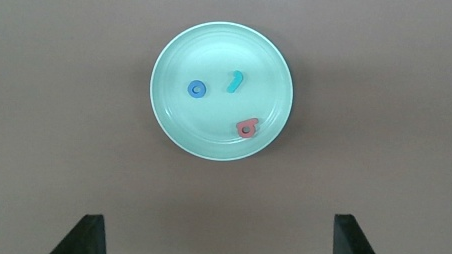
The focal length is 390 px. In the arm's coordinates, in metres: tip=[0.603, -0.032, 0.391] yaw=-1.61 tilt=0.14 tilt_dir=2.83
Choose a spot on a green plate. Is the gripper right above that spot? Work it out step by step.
Green plate: pixel (240, 67)
Going straight down, the gripper lands at: (247, 59)
Gap right in the image ≈ -0.011 m
Gap up in the image ≈ -0.011 m
Image right, in the arm's axes = (cos(yaw), sin(yaw)) = (cos(-1.61), sin(-1.61)) = (-0.039, -0.999)
Image up, in the arm's axes = (-sin(yaw), cos(yaw)) = (0.999, -0.039)
Move = gap right · image right + gap up · image up = -0.011 · (-0.039, -0.999) + (-0.011) · (0.999, -0.039) = (-0.011, 0.011) m
Goal = tip + move = (0.603, -0.032) + (-0.011, 0.011) = (0.592, -0.021) m
Distance to move = √((-0.011)² + 0.011²) = 0.016 m
Lined up (within 0.02 m)? 0.016 < 0.02, so yes
